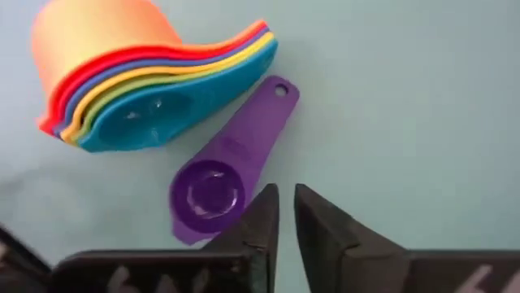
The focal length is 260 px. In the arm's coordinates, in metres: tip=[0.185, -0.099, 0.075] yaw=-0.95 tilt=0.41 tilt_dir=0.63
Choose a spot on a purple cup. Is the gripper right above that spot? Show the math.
Purple cup: pixel (227, 170)
Spot straight below the gripper: (276, 182)
Gap right in the picture: about -0.037 m
Gap up in the picture: about 0.009 m
Picture right, in the arm's axes = (cos(yaw), sin(yaw)) = (cos(-0.95), sin(-0.95)) = (0.582, -0.813)
Picture up, in the arm's axes = (-sin(yaw), cos(yaw)) = (0.813, 0.582)
Move = gap right * picture right + gap up * picture up = -0.037 * (0.582, -0.813) + 0.009 * (0.813, 0.582) = (-0.014, 0.035) m
Goal = tip + move = (0.185, -0.099) + (-0.014, 0.035) = (0.171, -0.064) m
Length of the move = sqrt((-0.014)^2 + 0.035^2) = 0.038 m
Lined up (within 0.02 m)? 0.038 >= 0.02, so no
